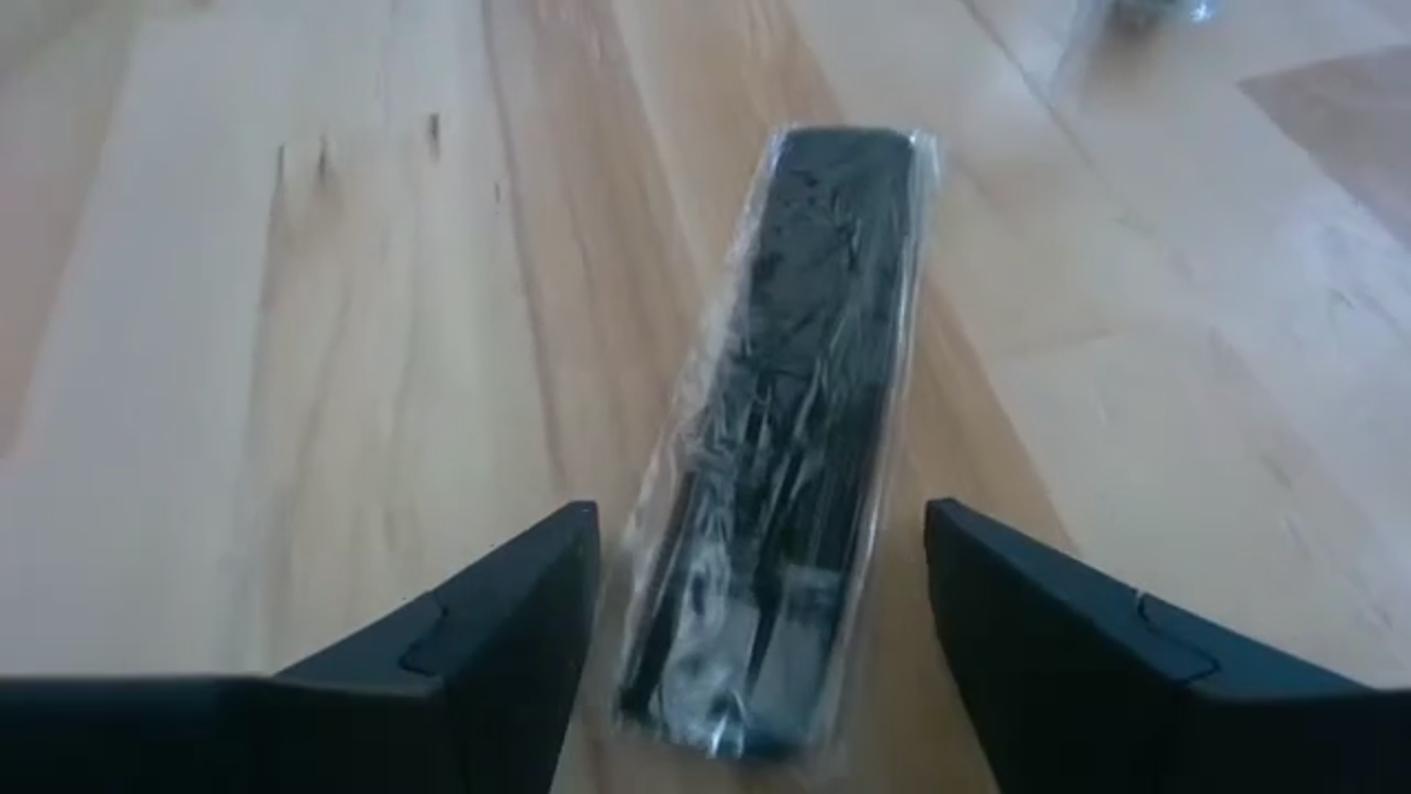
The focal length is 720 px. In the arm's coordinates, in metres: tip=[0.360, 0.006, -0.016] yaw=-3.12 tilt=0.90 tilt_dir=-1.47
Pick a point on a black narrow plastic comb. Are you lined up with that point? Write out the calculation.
Black narrow plastic comb: at (770, 420)
Going straight down, the gripper lands at: (776, 528)
Gap right in the picture: about -0.001 m
Gap up in the picture: about 0.017 m
Picture right, in the arm's axes = (cos(yaw), sin(yaw)) = (cos(-3.12), sin(-3.12)) = (-1.000, -0.022)
Picture up, in the arm's axes = (-sin(yaw), cos(yaw)) = (0.022, -1.000)
Move = gap right * picture right + gap up * picture up = -0.001 * (-1.000, -0.022) + 0.017 * (0.022, -1.000) = (0.001, -0.017) m
Goal = tip + move = (0.360, 0.006) + (0.001, -0.017) = (0.361, -0.011) m
Distance to move = sqrt(0.001^2 + (-0.017)^2) = 0.017 m
Lined up (within 0.02 m)? 0.017 < 0.02, so yes
